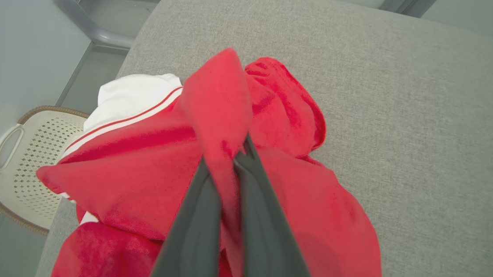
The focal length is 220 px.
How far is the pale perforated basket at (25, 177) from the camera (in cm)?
51.0
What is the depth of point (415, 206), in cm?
19.3
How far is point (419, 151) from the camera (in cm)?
20.9
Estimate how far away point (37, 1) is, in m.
0.458
